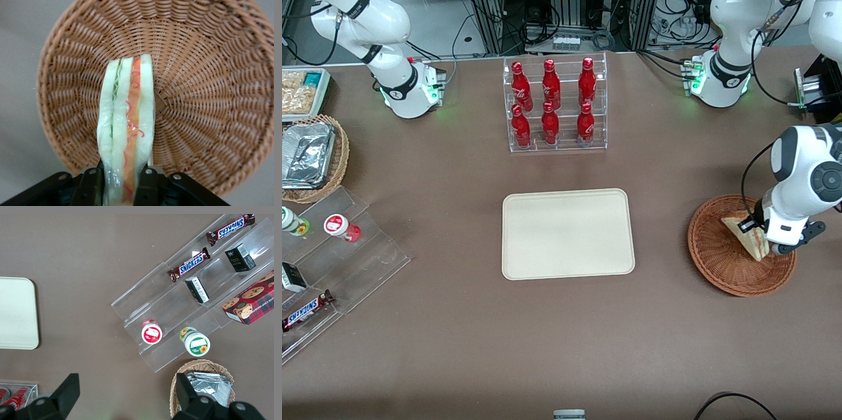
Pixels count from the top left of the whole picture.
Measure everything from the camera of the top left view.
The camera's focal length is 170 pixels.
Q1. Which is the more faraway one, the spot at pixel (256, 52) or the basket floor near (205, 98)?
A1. basket floor near (205, 98)

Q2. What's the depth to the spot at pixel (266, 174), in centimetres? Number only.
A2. 26.4

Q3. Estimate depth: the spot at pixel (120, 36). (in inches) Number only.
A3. 8.6

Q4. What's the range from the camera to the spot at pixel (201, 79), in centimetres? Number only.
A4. 21.9

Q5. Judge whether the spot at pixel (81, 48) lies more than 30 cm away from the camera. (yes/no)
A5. No

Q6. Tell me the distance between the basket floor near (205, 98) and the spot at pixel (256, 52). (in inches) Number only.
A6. 3.0

